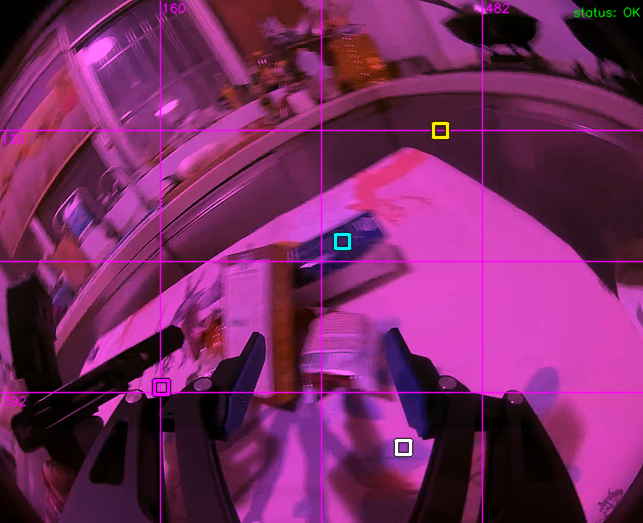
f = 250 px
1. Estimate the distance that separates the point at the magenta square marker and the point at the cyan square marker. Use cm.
30.1 cm.
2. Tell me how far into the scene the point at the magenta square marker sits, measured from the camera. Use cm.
25.6 cm.
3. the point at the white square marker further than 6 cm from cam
Yes.
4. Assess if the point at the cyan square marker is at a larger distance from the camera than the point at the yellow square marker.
No.
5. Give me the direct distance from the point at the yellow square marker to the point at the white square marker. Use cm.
67.7 cm.
